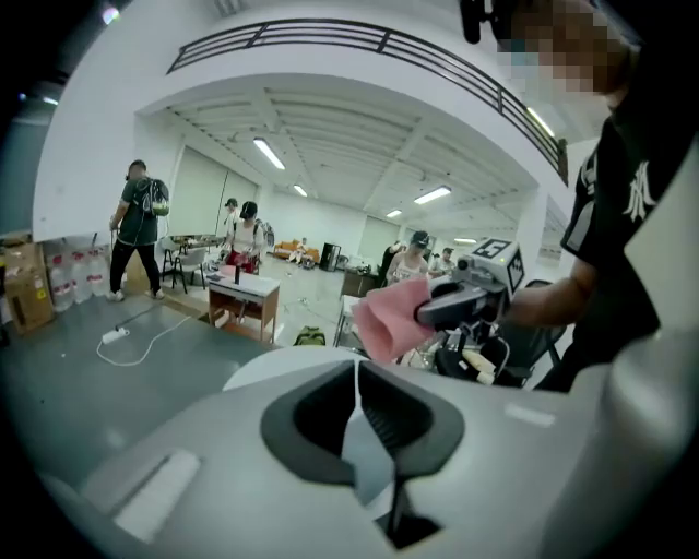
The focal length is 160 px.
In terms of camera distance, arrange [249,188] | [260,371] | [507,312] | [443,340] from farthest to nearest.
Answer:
1. [249,188]
2. [443,340]
3. [260,371]
4. [507,312]

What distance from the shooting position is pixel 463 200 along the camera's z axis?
3114mm

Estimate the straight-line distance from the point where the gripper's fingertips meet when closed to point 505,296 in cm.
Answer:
21.3

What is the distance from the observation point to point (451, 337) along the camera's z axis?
1.54 m

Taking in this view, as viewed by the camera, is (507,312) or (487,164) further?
(487,164)

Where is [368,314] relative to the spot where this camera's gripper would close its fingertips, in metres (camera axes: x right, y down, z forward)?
(0.008, -0.010, 0.079)

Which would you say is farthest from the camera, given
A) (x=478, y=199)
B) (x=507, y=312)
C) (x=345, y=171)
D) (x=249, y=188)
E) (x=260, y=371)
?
(x=249, y=188)

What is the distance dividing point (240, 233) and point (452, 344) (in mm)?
2715

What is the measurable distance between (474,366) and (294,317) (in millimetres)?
2450

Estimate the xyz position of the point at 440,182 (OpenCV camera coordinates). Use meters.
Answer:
(1.686, -1.884, 2.765)

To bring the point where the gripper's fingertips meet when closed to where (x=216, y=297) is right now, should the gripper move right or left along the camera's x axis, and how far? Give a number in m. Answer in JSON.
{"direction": "left", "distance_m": 1.375}

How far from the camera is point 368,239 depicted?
5473 mm

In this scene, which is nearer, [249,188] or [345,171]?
[345,171]

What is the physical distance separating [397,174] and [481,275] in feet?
11.65

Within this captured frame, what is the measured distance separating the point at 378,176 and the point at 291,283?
10.791ft

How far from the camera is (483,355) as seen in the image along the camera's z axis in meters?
1.09

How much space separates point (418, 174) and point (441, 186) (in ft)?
2.00

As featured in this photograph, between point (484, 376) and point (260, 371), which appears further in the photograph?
point (484, 376)

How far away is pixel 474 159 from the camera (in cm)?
171.3

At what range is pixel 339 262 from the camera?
18.812 feet

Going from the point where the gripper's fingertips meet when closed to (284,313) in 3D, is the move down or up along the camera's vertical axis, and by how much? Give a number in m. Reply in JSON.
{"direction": "down", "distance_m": 0.544}

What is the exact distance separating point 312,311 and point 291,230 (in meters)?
3.68

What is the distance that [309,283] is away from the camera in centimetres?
429.2

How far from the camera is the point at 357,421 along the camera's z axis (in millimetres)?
308

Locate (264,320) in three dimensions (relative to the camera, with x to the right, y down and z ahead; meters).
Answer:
(-0.841, 0.396, 1.391)

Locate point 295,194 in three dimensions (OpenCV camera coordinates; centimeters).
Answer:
(-204.9, -285.9, 509.5)

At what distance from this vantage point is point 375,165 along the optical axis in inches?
113.22
